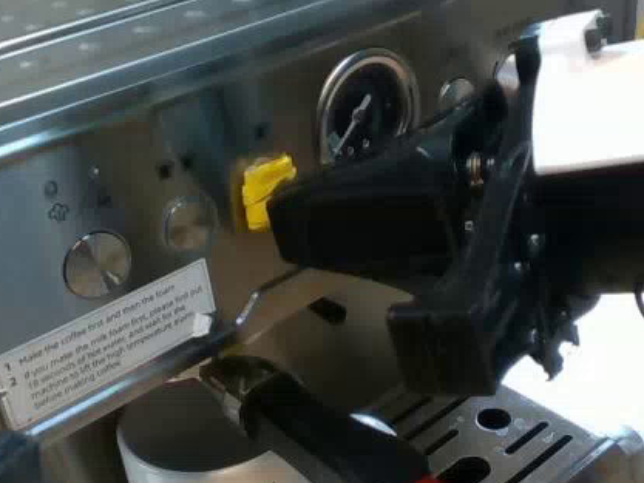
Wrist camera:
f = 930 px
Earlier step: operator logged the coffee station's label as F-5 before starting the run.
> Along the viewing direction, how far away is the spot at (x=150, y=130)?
about 25.8 centimeters
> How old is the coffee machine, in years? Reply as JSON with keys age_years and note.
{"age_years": null, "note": "can't tell the machine's age from a photo"}
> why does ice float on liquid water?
Ice is less dense than liquid water because its molecules spread out into an open crystal structure when it freezes.
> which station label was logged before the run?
Station F-5.
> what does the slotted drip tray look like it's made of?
It looks like it's made of metal, probably stainless steel.
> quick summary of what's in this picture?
A black robot gripper is reaching toward a yellow-covered spot on the front panel of a steel espresso machine, with a cup and a black handle below.
